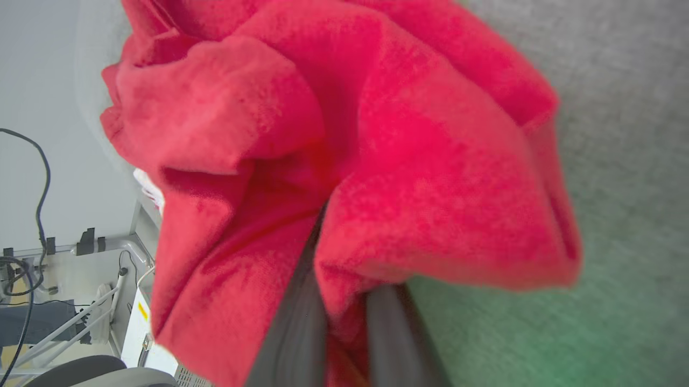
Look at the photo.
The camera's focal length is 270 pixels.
what is distance between pixel column 628, row 35 and pixel column 562, row 60
I need it in inches. Answer in a sentence. distance from pixel column 628, row 35 to pixel column 562, row 60 is roughly 0.5 in
Quick sanity check: pixel column 618, row 44 more than 1 in out from the camera? Return a boolean. True
Depth estimate for pixel column 562, row 60, please. I need it in inches. Answer in a sentence. Pixel column 562, row 60 appears at a camera distance of 2.5 in.
what is distance between pixel column 574, row 58 and pixel column 618, row 44
I need it in inches. Answer in a sentence. Between pixel column 574, row 58 and pixel column 618, row 44, the distance is 0.3 in.
In three-dimensional space, how far apart are pixel column 519, row 22 and pixel column 616, row 16 in inches? Answer in a sentence. Pixel column 519, row 22 and pixel column 616, row 16 sit about 0.8 in from each other.
